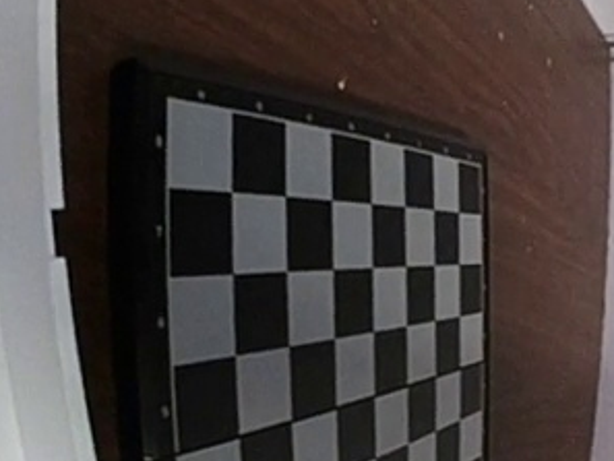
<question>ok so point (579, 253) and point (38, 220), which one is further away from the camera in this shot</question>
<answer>Point (579, 253).</answer>
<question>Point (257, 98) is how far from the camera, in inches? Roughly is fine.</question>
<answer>Approx. 11 inches.</answer>
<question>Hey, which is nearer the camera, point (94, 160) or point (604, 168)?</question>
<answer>Point (94, 160).</answer>
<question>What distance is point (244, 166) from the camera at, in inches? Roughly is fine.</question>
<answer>Approx. 11 inches.</answer>
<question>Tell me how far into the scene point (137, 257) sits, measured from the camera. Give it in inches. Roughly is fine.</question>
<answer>Approx. 9 inches.</answer>
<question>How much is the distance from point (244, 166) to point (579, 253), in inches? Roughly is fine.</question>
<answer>Approx. 19 inches.</answer>
